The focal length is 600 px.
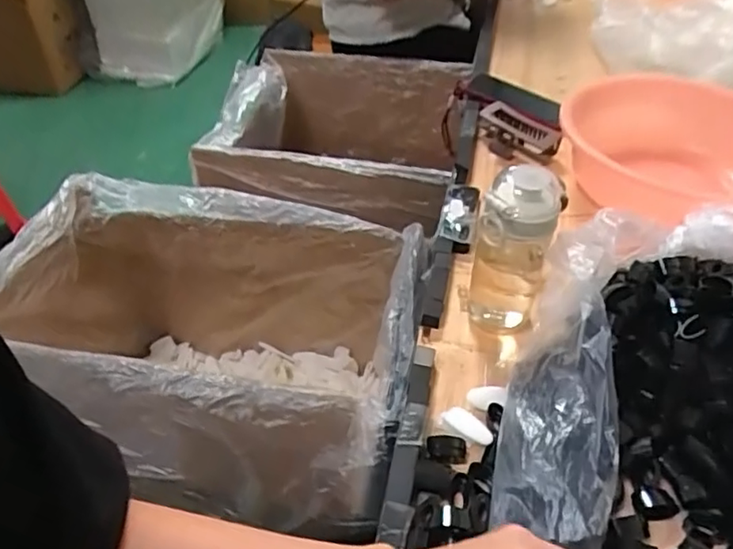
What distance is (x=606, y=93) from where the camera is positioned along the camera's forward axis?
0.88 meters

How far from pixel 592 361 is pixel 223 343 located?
2.939 feet

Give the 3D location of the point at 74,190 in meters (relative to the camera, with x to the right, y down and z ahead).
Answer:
(-0.465, -0.134, 0.962)

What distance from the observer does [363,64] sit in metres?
1.49

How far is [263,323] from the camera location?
1181 mm

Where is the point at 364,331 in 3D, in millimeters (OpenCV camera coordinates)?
(-4, 102, 1069)

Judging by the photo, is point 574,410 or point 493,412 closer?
point 574,410

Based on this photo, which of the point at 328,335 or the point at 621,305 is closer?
the point at 621,305

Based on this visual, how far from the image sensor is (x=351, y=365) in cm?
113.5

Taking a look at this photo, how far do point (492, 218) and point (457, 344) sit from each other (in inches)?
6.10

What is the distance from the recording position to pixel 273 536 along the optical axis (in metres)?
0.40

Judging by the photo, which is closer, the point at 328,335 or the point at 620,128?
the point at 620,128

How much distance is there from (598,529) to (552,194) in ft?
0.92

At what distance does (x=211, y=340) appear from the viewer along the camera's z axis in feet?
4.09

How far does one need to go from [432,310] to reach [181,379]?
285mm

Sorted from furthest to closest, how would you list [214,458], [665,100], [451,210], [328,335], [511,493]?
[328,335], [665,100], [451,210], [214,458], [511,493]

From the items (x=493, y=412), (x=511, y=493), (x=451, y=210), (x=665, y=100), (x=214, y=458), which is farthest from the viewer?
(x=665, y=100)

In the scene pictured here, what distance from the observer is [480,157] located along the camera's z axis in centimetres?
98.3

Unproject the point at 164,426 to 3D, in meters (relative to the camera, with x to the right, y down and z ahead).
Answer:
(-0.226, 0.170, 0.675)

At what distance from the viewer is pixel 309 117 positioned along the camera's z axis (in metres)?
1.65

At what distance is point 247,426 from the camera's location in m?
0.65

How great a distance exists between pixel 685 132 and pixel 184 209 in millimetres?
760

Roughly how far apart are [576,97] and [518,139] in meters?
0.11
